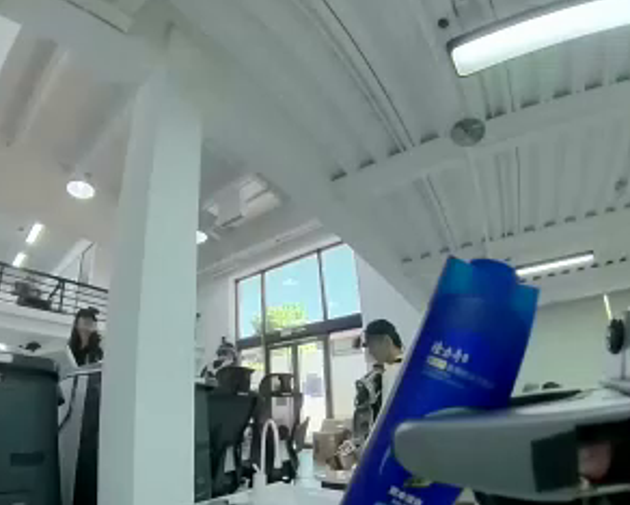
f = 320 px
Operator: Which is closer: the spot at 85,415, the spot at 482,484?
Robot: The spot at 482,484
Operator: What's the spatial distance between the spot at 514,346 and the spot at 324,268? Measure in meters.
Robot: 6.84m
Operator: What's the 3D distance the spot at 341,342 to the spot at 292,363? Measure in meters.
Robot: 1.10m
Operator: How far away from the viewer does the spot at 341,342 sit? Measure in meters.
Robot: 6.27m
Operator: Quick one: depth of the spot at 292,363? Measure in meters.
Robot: 6.37m
